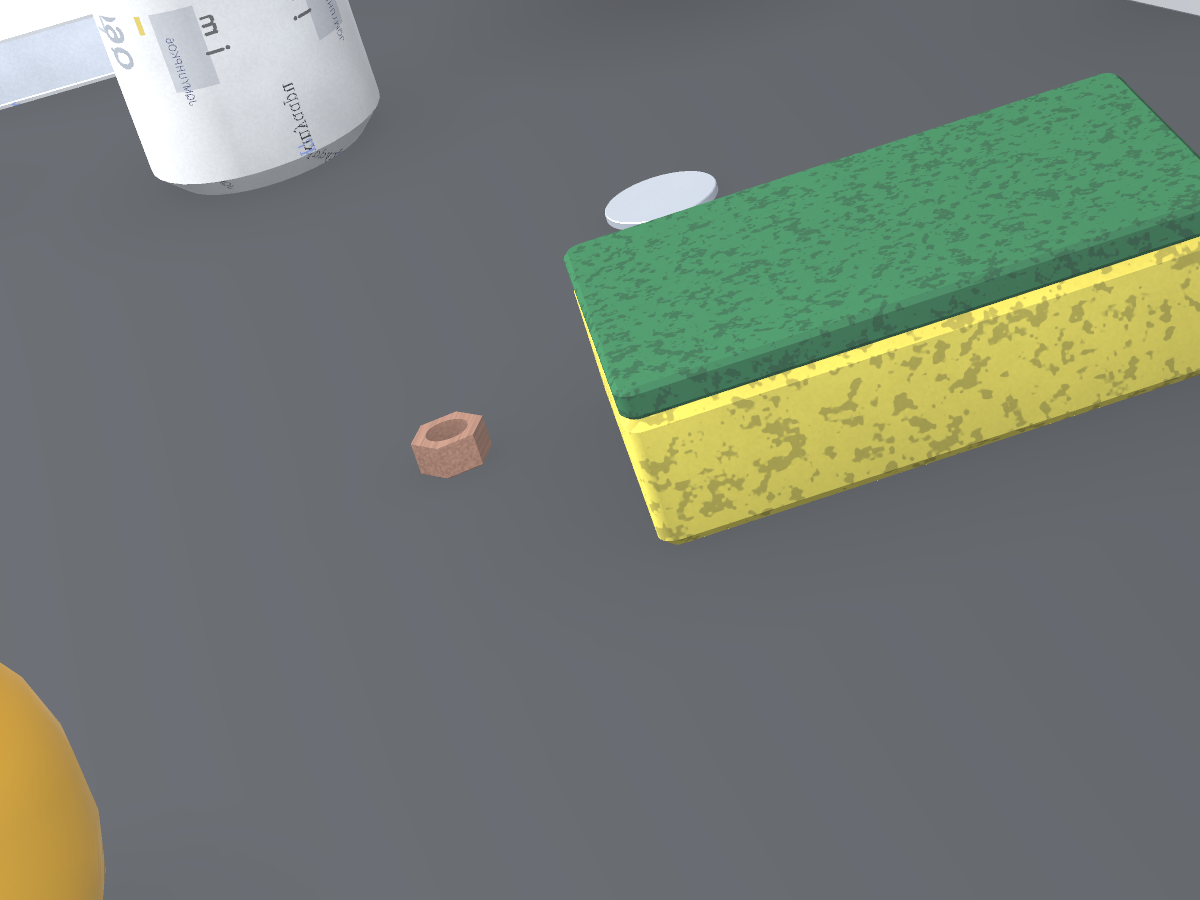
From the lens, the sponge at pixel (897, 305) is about 51cm away.
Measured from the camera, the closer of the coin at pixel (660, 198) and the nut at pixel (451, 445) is the nut.
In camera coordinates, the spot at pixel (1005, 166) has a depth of 55cm.
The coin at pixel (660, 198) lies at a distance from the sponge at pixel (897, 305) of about 16cm.
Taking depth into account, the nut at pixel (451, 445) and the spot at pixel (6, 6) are 38cm apart.
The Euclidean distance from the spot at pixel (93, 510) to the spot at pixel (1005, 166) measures 20cm.
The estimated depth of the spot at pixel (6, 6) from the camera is 90cm.
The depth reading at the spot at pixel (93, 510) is 61cm.
